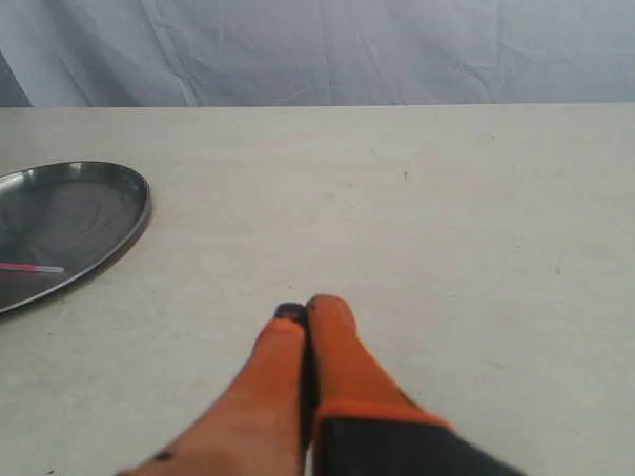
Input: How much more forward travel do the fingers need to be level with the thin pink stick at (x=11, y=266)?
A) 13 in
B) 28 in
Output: A
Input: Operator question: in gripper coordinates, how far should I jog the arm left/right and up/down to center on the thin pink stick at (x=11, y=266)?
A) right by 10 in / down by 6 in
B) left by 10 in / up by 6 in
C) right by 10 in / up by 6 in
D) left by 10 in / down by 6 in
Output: D
